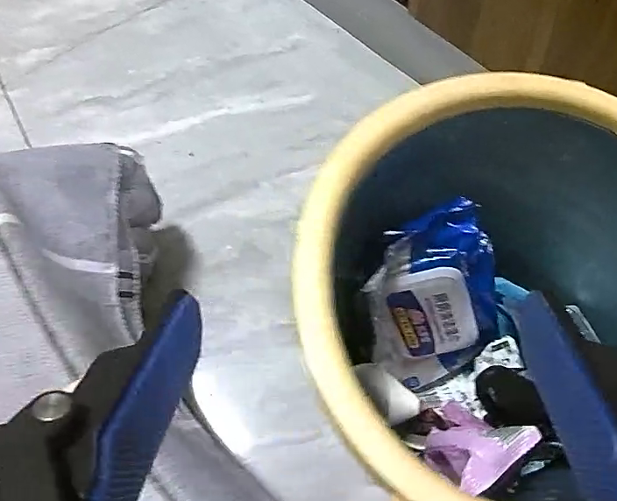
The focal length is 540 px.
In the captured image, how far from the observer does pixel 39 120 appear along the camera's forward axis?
0.630 m

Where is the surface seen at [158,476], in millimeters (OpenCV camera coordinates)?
(-68, 102, 220)

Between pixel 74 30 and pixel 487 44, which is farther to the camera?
pixel 74 30

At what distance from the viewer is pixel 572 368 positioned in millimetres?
87

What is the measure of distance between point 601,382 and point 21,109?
741 millimetres

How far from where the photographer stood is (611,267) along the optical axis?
1.129ft

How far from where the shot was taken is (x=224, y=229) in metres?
0.555

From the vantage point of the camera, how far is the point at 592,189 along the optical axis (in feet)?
1.056

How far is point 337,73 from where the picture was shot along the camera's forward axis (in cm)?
66.5

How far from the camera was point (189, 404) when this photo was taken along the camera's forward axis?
0.471 m

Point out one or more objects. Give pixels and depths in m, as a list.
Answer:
- round bin (309, 253): 0.238 m
- purple wrapper (476, 450): 0.277 m

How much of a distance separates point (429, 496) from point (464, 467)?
0.395 ft

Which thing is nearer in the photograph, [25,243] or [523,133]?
[25,243]

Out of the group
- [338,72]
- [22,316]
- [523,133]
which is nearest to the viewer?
[22,316]

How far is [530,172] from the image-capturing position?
1.087 feet

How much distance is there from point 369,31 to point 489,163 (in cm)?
41.1

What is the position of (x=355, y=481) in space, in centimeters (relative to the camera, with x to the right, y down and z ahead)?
(3.6, 20.1, 43.5)

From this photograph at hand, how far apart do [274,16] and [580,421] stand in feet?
2.450
